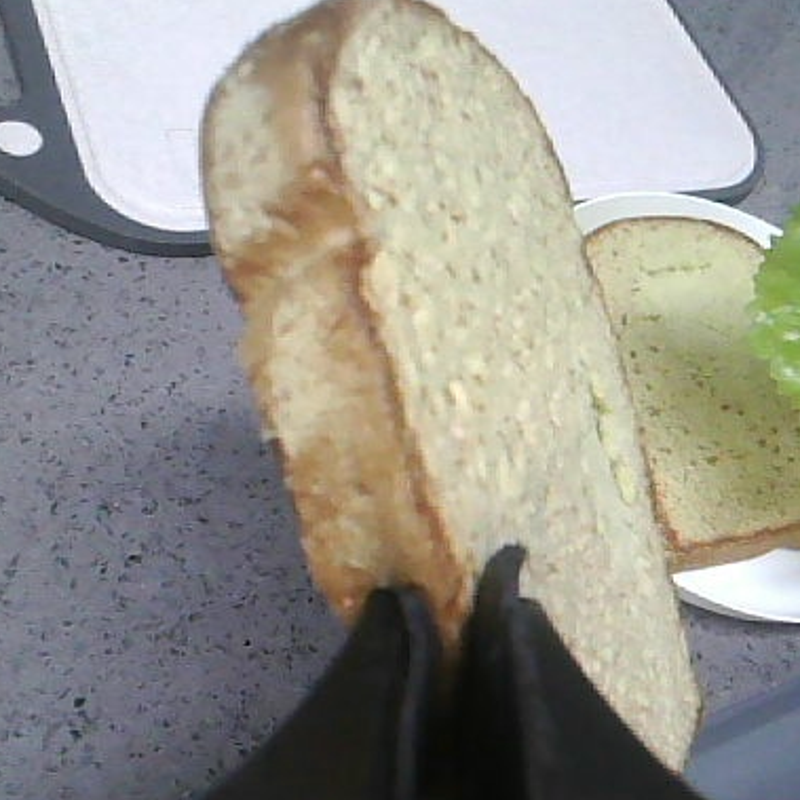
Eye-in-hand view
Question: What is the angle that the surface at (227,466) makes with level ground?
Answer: 0 deg

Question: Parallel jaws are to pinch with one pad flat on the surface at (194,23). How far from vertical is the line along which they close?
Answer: 1 deg

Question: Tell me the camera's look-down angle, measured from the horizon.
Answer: 53 deg

